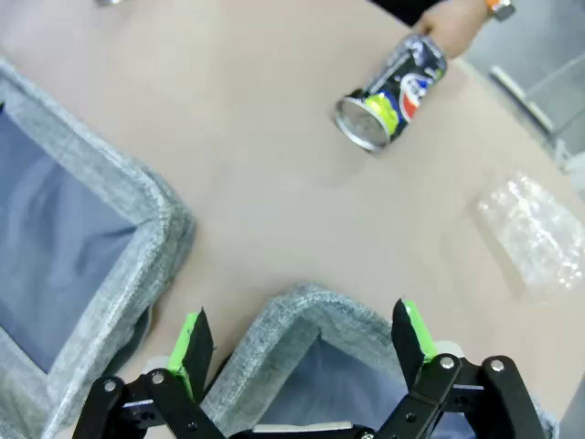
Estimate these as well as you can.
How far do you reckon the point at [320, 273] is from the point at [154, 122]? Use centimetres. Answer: 18.2
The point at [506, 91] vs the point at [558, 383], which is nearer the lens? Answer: point at [558, 383]
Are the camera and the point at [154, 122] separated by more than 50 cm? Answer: No
